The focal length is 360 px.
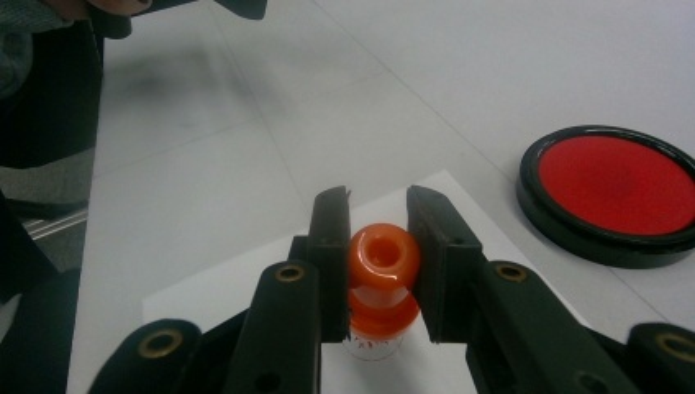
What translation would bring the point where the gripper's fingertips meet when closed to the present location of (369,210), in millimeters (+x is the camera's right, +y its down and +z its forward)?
(2, -2, 54)

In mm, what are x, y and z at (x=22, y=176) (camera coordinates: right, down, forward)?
(-1163, -76, 1268)

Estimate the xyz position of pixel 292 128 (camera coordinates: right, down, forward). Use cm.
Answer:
(-3.2, -4.1, 21.4)

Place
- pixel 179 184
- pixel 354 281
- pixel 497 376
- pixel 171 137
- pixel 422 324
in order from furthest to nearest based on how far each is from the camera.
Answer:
pixel 171 137 → pixel 179 184 → pixel 422 324 → pixel 354 281 → pixel 497 376

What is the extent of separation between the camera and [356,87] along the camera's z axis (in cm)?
23.4

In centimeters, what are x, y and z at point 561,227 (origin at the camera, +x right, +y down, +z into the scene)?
(8.2, 1.1, 13.4)

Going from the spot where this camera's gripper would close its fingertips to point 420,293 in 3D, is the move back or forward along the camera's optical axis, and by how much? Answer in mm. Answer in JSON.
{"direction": "back", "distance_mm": 25}

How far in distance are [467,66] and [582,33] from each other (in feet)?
0.281

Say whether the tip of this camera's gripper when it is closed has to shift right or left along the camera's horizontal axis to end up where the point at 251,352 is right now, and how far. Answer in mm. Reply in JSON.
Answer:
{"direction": "left", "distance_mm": 23}

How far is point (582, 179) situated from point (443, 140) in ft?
0.223

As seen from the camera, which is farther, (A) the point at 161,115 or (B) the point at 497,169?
(A) the point at 161,115

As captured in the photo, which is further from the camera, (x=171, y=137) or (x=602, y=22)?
(x=602, y=22)

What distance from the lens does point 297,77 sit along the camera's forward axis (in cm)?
25.2

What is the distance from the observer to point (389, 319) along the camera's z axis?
91 millimetres

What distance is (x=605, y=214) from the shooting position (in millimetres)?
133

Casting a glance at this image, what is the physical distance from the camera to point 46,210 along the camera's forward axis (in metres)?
1.078

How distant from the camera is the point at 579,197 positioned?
139mm

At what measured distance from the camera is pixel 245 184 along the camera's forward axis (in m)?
0.189

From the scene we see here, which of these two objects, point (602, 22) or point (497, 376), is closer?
point (497, 376)

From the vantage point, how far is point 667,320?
0.117m

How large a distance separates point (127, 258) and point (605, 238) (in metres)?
0.201

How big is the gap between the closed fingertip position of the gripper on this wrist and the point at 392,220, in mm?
49

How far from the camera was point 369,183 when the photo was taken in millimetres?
178

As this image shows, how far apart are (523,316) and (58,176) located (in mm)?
1590

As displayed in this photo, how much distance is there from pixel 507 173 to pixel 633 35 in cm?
15.8

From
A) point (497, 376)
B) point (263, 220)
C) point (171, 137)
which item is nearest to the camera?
point (497, 376)

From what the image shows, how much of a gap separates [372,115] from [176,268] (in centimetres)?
13.4
